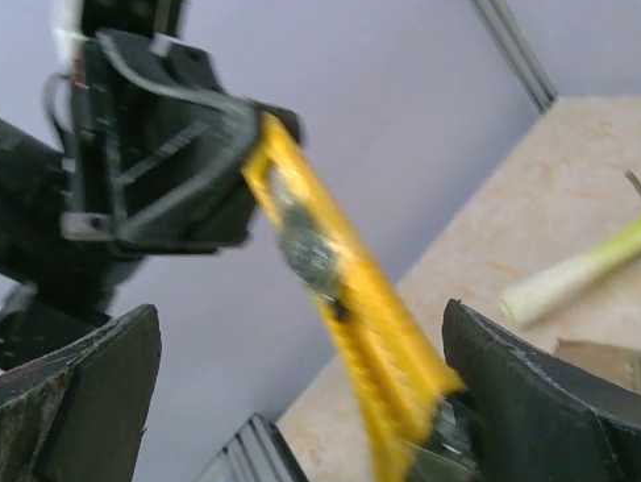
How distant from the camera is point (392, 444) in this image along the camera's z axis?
0.107 metres

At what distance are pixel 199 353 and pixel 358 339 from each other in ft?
2.293

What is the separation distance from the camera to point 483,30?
0.840 m

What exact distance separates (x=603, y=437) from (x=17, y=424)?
8.1 cm

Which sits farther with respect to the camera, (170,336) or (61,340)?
(170,336)

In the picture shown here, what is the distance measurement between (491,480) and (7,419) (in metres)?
0.088

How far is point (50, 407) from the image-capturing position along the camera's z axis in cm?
8.4

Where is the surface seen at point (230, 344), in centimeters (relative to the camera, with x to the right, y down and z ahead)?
(-13.8, 16.0, 79.5)

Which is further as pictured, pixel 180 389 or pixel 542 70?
pixel 542 70

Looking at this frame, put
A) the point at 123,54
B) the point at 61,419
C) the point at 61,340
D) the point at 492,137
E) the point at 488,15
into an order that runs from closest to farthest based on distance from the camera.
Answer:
the point at 61,419 → the point at 123,54 → the point at 61,340 → the point at 488,15 → the point at 492,137

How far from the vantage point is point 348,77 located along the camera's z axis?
771mm

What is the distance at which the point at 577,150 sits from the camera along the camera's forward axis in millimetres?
743

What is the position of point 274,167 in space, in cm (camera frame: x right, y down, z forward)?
(-1.4, -2.3, 16.0)

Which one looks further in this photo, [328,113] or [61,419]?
[328,113]

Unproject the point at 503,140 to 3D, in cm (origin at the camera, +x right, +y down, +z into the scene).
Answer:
(31.9, -17.6, 90.1)

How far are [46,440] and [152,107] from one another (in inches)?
6.57

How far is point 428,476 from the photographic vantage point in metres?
0.099

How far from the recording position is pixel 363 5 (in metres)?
0.755

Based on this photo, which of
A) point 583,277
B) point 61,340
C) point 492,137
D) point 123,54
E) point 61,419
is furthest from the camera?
point 492,137

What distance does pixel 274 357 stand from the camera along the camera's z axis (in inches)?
32.57

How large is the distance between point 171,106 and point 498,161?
79.8 cm

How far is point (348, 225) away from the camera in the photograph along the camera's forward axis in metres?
0.137

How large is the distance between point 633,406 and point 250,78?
70.2 cm
